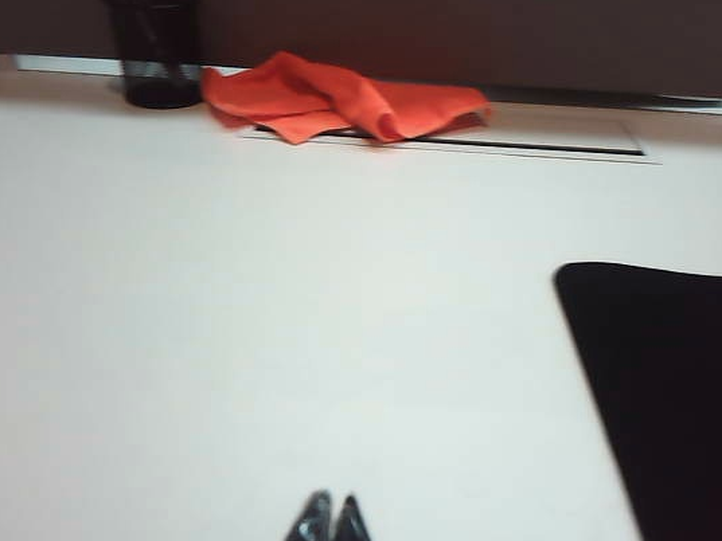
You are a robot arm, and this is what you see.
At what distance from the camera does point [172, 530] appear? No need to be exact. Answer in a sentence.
Point [172, 530] sits 24 centimetres from the camera.
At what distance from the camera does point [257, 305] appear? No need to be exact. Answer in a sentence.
Point [257, 305] sits 37 centimetres from the camera.
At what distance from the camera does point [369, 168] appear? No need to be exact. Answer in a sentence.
Point [369, 168] sits 53 centimetres from the camera.
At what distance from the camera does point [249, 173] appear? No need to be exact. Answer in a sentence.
Point [249, 173] sits 52 centimetres from the camera.
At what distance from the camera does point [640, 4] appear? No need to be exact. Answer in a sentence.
Point [640, 4] sits 61 centimetres from the camera.
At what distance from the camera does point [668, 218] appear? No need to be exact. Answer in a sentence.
Point [668, 218] sits 47 centimetres from the camera.
